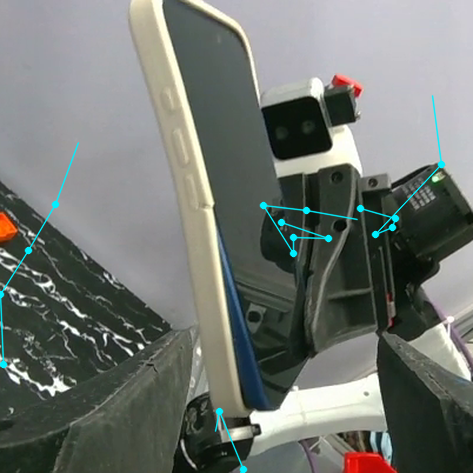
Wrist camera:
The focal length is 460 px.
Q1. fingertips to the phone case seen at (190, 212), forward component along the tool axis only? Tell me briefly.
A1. It's 1.3 inches.

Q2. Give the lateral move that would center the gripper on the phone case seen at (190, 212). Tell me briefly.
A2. Just about 1.2 inches left.

